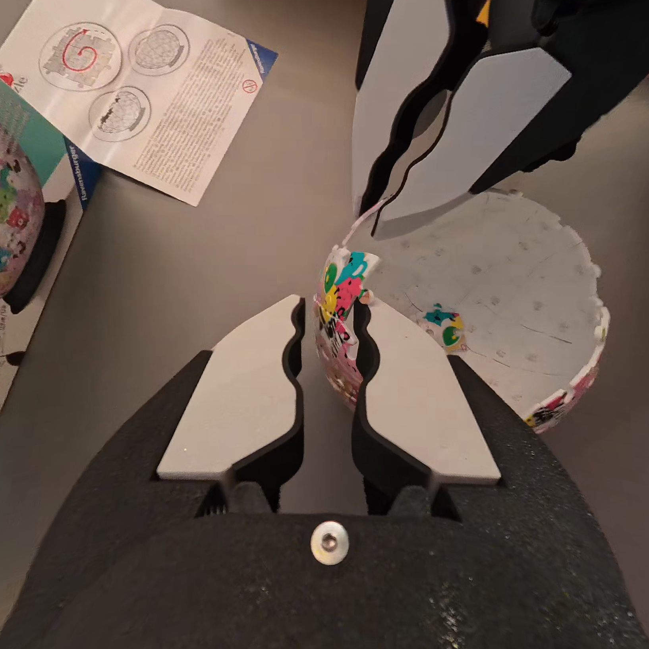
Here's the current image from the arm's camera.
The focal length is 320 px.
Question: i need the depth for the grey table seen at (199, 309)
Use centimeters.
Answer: Its depth is about 23.5cm.

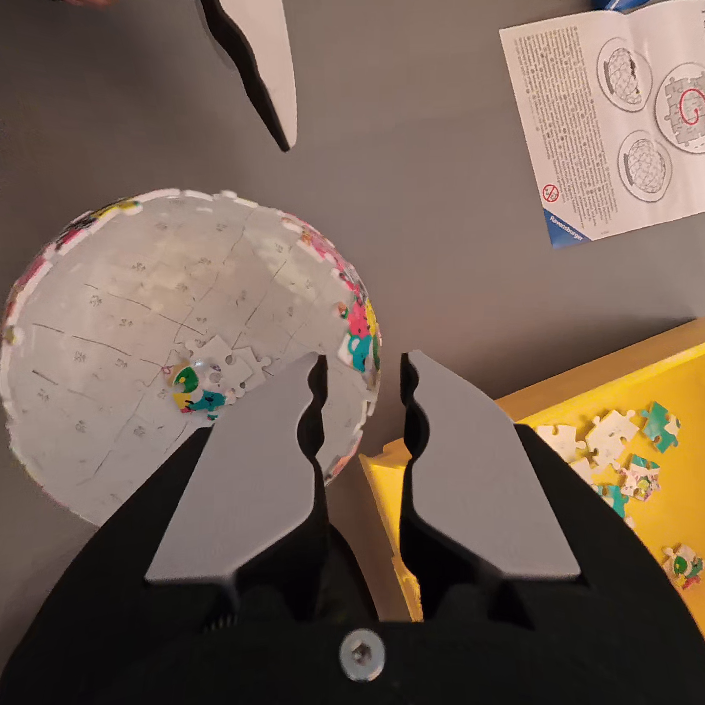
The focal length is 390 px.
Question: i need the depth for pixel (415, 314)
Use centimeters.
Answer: Its depth is about 25.0cm.

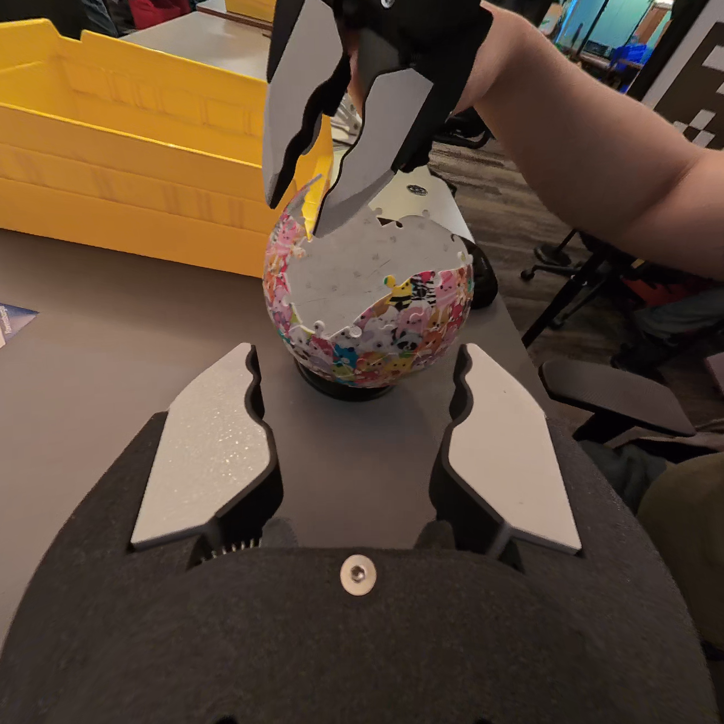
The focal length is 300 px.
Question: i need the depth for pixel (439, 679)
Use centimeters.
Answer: Its depth is about 4.0cm.

